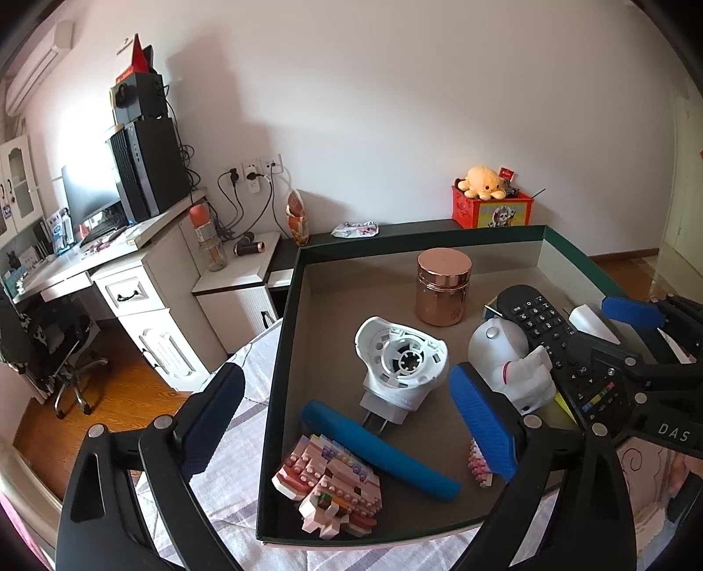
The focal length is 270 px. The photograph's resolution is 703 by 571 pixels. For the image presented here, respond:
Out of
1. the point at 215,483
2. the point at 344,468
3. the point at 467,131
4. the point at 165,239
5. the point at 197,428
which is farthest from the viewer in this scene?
the point at 467,131

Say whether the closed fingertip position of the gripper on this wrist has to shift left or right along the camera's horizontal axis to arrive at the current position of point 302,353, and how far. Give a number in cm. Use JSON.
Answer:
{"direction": "left", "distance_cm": 3.1}

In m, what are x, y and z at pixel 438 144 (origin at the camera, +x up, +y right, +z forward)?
(0.617, 0.396, 0.985)

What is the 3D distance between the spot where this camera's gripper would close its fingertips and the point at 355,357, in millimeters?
74

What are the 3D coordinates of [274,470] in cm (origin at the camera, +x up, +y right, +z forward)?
(-8.1, -3.1, 9.8)

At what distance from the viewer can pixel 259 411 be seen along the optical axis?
0.175 meters

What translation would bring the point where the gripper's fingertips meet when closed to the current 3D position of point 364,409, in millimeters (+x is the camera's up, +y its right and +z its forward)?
(-43, 12, 32)

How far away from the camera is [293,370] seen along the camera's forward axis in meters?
0.165

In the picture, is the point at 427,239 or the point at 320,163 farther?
the point at 320,163

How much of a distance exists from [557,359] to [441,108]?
1.135 metres

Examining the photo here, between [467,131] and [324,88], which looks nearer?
[324,88]

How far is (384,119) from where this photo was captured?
3.048 feet

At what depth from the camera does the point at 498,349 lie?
13.9 centimetres

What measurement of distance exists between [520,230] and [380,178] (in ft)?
3.024

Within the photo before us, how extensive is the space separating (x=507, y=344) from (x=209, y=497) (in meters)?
0.209

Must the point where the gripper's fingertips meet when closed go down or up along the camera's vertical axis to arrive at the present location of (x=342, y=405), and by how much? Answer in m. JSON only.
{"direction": "down", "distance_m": 0.042}

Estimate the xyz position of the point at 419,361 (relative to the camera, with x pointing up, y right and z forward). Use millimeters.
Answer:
(-40, 41, 142)

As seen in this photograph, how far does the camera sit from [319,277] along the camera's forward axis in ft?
0.855

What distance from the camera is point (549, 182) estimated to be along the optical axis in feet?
3.453

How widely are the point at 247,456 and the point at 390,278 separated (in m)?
0.203

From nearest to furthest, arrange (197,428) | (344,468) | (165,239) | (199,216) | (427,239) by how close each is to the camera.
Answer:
(197,428) < (344,468) < (427,239) < (165,239) < (199,216)

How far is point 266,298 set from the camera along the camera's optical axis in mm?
917

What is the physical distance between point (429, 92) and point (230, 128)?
83.4 cm

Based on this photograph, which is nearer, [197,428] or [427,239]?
[197,428]

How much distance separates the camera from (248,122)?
0.899m

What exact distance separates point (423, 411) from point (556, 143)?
1551 millimetres

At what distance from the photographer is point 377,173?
106.0 cm
